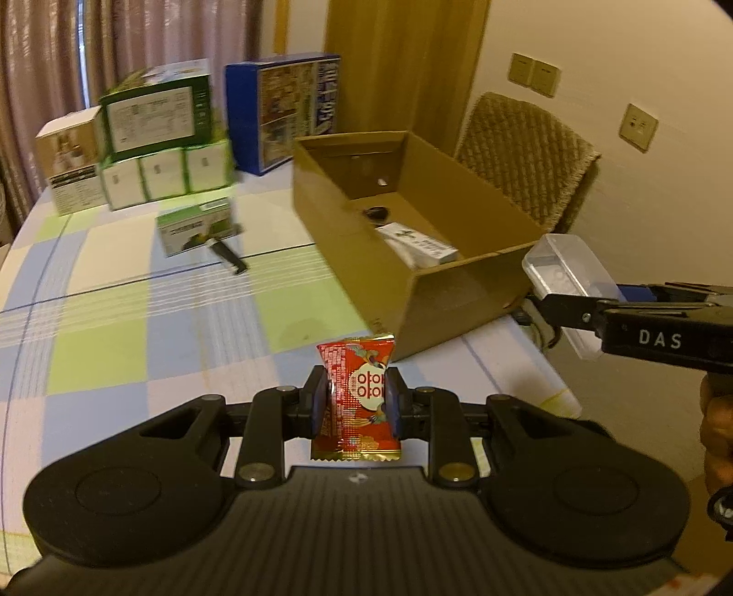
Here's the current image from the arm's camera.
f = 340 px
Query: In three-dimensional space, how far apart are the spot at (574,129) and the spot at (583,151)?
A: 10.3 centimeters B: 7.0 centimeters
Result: A
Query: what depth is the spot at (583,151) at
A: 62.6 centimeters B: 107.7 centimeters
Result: A
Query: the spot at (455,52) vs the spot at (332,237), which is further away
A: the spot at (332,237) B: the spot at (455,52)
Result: B
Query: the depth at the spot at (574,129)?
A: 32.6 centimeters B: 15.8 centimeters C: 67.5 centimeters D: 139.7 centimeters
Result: C
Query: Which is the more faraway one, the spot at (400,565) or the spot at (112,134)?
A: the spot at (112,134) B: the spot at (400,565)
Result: A
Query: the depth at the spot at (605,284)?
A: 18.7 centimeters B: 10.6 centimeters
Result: A
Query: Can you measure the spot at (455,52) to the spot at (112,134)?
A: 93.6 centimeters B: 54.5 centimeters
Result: A
